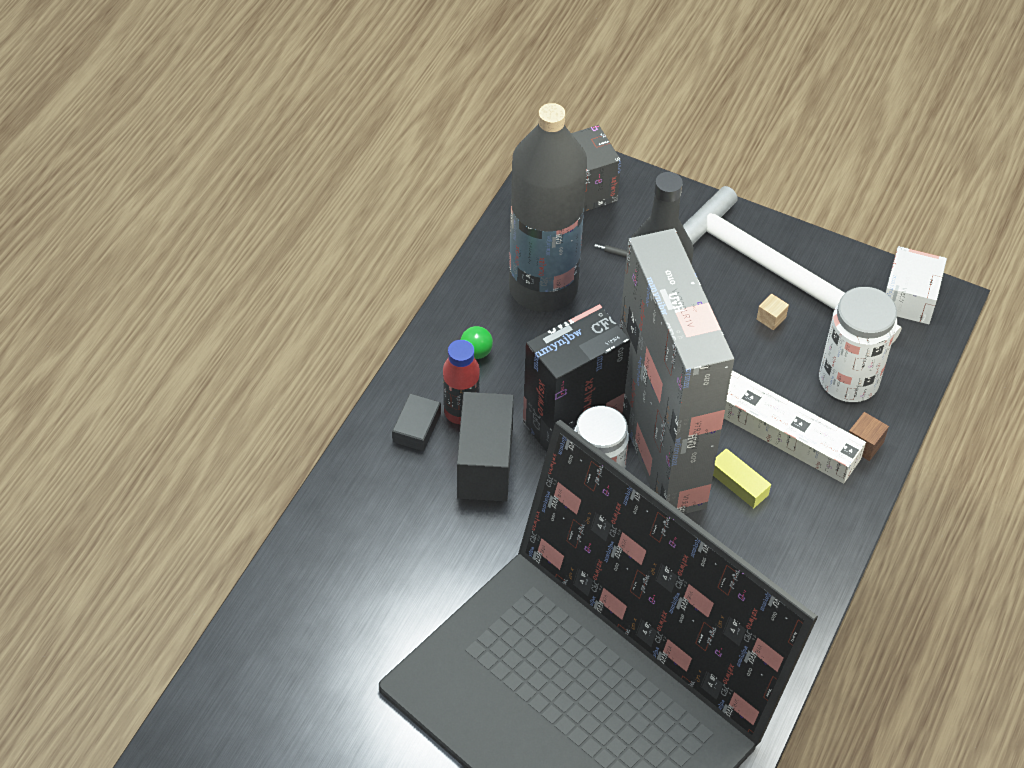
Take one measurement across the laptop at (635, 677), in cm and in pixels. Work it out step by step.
Real size ≈ 34.8 cm
Edges: (491, 579), (749, 755)
Size in pixels = sqrt((749 - 491)^2 + (755 - 579)^2) = 312 px
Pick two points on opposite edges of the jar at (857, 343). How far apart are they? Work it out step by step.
Real size ≈ 7.1 cm
Edges: (828, 336), (888, 351)
Size in pixels = sqrt((888 - 828)^2 + (351 - 336)^2) = 62 px
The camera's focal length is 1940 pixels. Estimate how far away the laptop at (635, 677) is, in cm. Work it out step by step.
Depth = focal length * real size / size in pixels = 1940 * 34.8 / 312 = 216.4 cm
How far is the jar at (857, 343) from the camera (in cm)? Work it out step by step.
Depth = focal length * real size / size in pixels = 1940 * 7.1 / 62 = 222.2 cm
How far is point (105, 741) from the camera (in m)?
2.833
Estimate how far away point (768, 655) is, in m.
2.007
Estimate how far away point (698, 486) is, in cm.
222.5
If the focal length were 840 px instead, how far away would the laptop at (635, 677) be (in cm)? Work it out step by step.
Depth = focal length * real size / size in pixels = 840 * 34.8 / 312 = 93.7 cm
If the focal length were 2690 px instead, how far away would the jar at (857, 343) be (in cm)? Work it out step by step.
Depth = focal length * real size / size in pixels = 2690 * 7.1 / 62 = 308.0 cm
